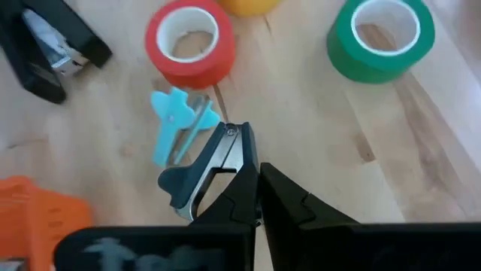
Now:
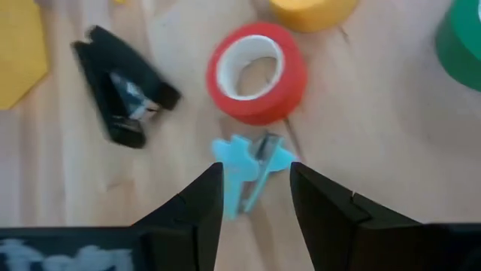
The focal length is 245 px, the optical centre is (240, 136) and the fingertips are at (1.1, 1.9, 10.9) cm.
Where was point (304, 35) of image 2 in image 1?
[236, 18]
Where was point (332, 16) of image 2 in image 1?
[259, 5]
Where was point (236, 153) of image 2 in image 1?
[175, 104]
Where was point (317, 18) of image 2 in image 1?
[247, 3]
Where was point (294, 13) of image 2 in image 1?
out of view
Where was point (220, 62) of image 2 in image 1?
[160, 26]
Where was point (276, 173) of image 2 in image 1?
[203, 131]
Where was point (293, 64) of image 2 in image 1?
[226, 39]
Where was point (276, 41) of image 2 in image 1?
[214, 17]
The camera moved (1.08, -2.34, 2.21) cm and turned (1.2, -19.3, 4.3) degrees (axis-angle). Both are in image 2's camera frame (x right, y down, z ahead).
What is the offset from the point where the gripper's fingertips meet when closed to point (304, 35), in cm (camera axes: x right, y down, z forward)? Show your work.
Match in image 1: (236, 18)
Lens distortion: small
Corrected for the turn = (236, 18) rotated by (-1.2, 19.3, -4.3) degrees = (312, 16)
Disparity in y = 16 − 35 = -19 px
Pixels from centre = 16 − 136 = -120 px
Depth = (focal length × move down − pixels from centre × move ahead) / disparity = (245 × (-2.34) − (-120) × 2.21) / (-19) = (-573.3 − (-265.2)) / (-19) = -308.1 / (-19) = 16.2 cm
Right of the camera = (x − centre x) × depth / focal length = (304 − 240) × 16.2 / 245 = 4.2 cm
Down from the camera = (y − centre y) × depth / focal length = (35 − 136) × 16.2 / 245 = -6.7 cm
Offset = (right, down, depth) − fingertips = (4.2, -6.7, 16.2) − (1.1, 1.9, 10.9) = (3.1, -8.6, 5.3) cm
Between the fingers? no
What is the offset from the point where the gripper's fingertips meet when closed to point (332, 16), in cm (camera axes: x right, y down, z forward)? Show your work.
Match in image 1: (259, 5)
Lens distortion: small
Corrected for the turn = (259, 5) rotated by (-1.2, 19.3, -4.3) degrees = (336, -3)
Disparity in y = -3 − 16 = -19 px
Pixels from centre = -3 − 136 = -139 px
Depth = (focal length × move down − pixels from centre × move ahead) / disparity = (245 × (-2.34) − (-139) × 2.21) / (-19) = (-573.3 − (-307.19)) / (-19) = -266.11 / (-19) = 14.0 cm
Right of the camera = (x − centre x) × depth / focal length = (332 − 240) × 14.0 / 245 = 5.3 cm
Down from the camera = (y − centre y) × depth / focal length = (16 − 136) × 14.0 / 245 = -6.9 cm
Offset = (right, down, depth) − fingertips = (5.3, -6.9, 14.0) − (1.1, 1.9, 10.9) = (4.2, -8.8, 3.1) cm
Between the fingers? no
